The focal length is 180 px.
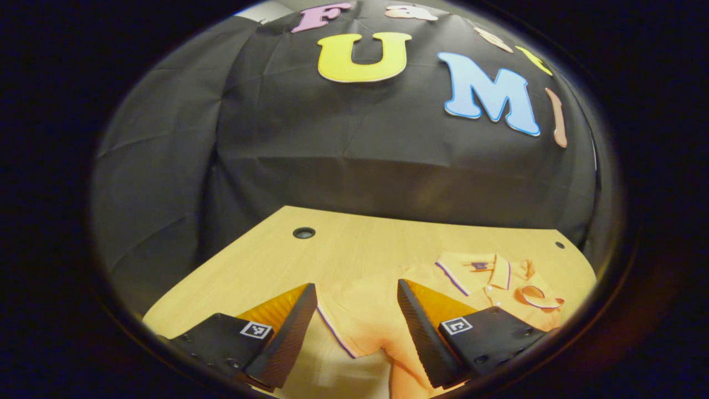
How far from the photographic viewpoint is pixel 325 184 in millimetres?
544

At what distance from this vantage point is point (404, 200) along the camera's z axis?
0.508 metres

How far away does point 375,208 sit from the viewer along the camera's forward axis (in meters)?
0.535

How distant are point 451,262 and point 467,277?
5.1 centimetres

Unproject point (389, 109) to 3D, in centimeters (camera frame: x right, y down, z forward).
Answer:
(10.0, -30.6, 43.4)

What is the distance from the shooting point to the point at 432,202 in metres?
0.493

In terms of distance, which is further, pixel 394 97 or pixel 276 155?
pixel 276 155

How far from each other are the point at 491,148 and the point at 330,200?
0.551 meters

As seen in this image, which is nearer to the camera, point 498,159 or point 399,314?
point 399,314

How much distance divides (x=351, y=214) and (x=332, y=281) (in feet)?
1.001

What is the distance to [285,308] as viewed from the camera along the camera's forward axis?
0.091 m

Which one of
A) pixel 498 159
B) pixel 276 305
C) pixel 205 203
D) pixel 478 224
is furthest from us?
pixel 205 203

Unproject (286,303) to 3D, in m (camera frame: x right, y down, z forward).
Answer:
(-0.048, 0.079, 0.099)

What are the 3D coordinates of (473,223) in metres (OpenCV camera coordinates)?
(0.400, 0.073, 0.495)

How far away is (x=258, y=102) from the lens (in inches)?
19.88

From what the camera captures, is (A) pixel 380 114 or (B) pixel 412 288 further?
(A) pixel 380 114

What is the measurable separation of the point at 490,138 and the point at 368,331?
2.018ft

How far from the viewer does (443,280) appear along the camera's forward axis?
10.61 inches

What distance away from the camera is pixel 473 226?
0.475 m

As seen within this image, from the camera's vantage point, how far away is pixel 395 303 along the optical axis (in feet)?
0.758

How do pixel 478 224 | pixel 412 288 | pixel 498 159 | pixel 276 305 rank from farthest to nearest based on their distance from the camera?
pixel 478 224 → pixel 498 159 → pixel 412 288 → pixel 276 305

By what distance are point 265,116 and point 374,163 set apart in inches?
17.70

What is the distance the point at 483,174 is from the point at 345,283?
50.7 cm
